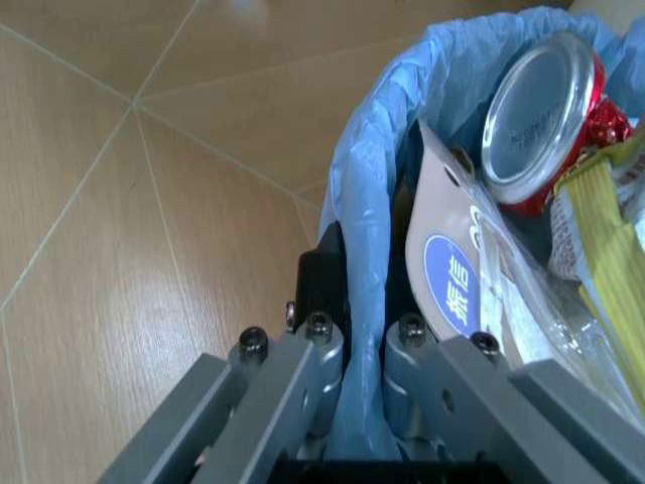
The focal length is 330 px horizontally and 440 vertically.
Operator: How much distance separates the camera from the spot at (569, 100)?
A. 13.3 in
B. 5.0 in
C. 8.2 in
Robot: B
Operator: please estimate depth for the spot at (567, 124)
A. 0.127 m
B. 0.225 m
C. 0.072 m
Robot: A
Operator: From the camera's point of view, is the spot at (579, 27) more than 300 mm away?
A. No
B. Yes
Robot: A
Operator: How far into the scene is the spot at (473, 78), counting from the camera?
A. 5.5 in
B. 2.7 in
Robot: A
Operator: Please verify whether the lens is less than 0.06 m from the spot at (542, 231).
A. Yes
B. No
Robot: B
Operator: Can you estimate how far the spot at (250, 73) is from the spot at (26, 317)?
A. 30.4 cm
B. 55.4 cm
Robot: A
